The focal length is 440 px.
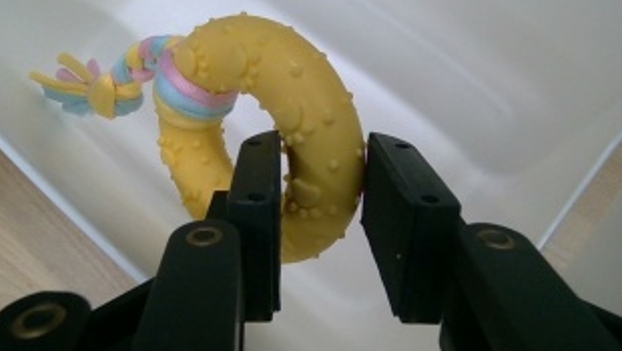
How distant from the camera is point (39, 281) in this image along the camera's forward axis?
8.97 inches

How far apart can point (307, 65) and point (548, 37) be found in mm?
157

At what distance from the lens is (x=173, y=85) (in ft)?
0.321

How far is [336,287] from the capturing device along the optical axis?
227mm

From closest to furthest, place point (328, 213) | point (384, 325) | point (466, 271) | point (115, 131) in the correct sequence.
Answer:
point (466, 271) → point (328, 213) → point (384, 325) → point (115, 131)

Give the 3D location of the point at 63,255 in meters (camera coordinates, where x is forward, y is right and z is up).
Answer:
(0.231, -0.135, -0.044)

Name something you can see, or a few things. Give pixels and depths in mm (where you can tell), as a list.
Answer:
- yellow knobbly ring toy [285, 105]
- pastel rope knot [105, 83]
- white bin [488, 25]: 223 mm

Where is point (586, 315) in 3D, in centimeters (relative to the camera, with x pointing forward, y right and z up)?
(6.0, 3.6, -1.8)

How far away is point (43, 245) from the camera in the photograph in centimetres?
23.2

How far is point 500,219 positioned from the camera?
0.769ft

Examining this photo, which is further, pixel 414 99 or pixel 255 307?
pixel 414 99

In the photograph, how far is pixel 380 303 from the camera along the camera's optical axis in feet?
0.738

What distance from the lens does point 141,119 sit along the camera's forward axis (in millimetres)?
247

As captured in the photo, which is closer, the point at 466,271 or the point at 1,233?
the point at 466,271

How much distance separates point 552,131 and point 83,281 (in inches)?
10.25

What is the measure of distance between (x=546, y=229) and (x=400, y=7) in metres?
0.144

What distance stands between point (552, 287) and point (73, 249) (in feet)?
0.772

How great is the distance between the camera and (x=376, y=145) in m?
0.100
